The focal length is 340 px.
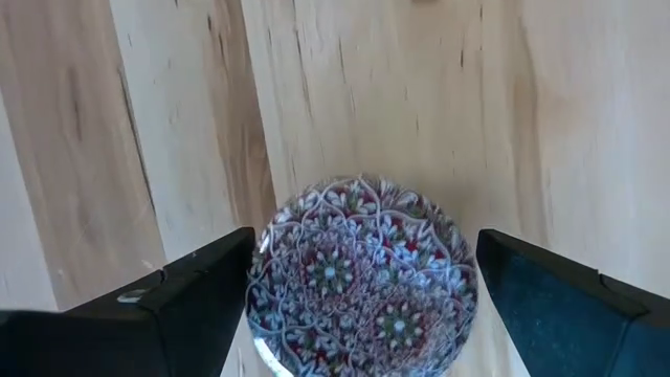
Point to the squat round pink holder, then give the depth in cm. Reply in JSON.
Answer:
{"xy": [361, 276], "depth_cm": 8.4}

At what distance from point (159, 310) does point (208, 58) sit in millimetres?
90

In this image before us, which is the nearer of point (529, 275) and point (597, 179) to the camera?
point (529, 275)

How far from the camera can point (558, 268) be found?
76 millimetres

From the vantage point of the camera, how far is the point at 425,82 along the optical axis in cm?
12.0

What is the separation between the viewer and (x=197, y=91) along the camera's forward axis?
4.69 inches

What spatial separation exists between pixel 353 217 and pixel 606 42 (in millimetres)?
116

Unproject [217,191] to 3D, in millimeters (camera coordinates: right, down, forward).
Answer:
(-44, 0, 123)

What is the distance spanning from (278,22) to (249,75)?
0.069 feet

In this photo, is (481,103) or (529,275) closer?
(529,275)

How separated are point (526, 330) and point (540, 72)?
0.089 metres

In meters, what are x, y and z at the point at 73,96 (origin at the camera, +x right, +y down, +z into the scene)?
(-0.093, -0.034, 0.118)

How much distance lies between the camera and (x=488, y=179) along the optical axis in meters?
0.124

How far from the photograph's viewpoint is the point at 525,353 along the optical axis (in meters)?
0.085

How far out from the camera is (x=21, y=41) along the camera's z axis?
0.381ft

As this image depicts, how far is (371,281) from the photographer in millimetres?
84

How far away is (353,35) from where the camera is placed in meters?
0.118
